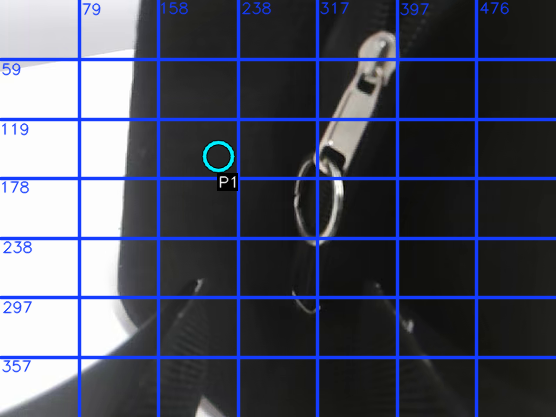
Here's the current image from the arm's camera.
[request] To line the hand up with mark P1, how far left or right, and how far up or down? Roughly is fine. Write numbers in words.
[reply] twenty-two millimetres to the left, thirty-six millimetres up
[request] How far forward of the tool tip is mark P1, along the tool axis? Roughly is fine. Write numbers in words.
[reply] thirty-two millimetres
